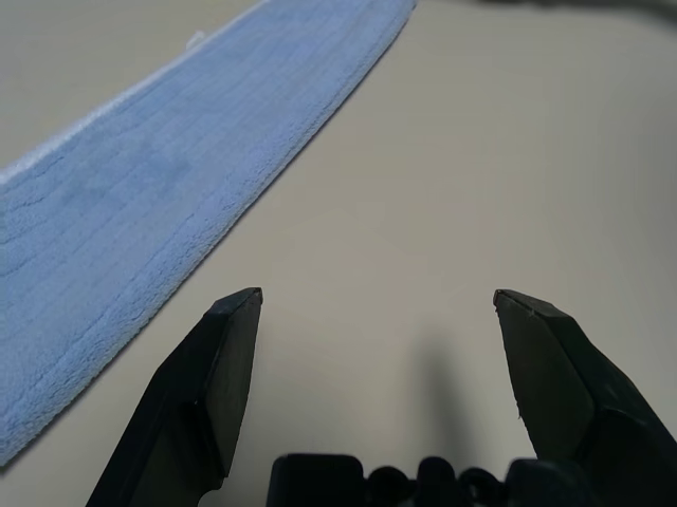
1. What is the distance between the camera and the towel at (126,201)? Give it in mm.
around 151 millimetres
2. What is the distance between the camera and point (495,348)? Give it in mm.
around 136 millimetres
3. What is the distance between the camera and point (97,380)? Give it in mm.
around 125 millimetres
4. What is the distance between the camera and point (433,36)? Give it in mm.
around 236 millimetres
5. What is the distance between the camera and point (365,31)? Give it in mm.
around 226 millimetres
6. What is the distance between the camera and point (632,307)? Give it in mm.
around 147 millimetres
